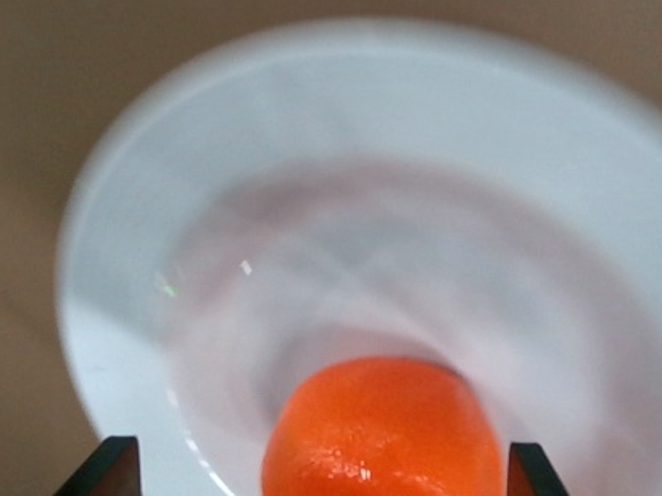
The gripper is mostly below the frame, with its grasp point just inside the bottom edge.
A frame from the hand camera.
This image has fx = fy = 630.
is the orange at [384, 477] on the gripper's right side
(Y/N) -> Y.
depth of the orange at [384, 477]
Measure in cm. -> 16.3 cm.
